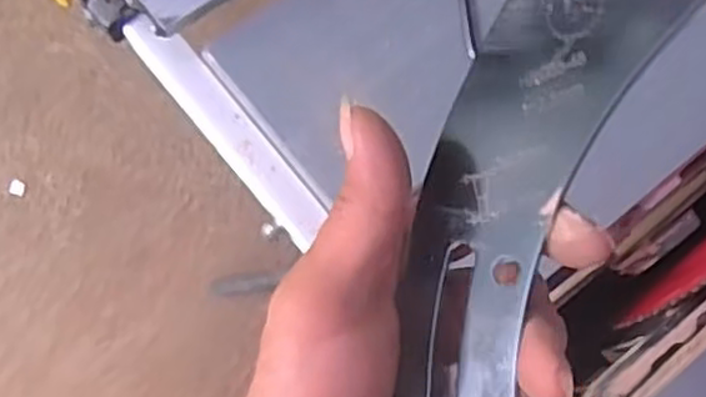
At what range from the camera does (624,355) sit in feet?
1.55

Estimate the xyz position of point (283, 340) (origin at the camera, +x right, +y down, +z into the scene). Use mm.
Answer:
(-19, 42, 245)

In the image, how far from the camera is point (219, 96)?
0.50m

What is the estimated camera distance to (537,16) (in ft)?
0.81

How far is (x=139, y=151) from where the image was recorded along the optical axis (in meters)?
1.42

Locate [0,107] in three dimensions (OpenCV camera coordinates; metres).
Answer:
(-0.525, -0.128, 1.418)

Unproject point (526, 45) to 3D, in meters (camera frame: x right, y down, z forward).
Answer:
(0.053, -0.046, 0.249)

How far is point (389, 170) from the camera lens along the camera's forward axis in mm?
251

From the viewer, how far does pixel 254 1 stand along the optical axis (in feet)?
1.68

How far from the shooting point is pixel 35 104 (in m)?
1.42

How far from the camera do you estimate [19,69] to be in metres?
1.43

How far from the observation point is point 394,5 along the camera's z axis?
50.4 centimetres

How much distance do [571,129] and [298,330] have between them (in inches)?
3.90
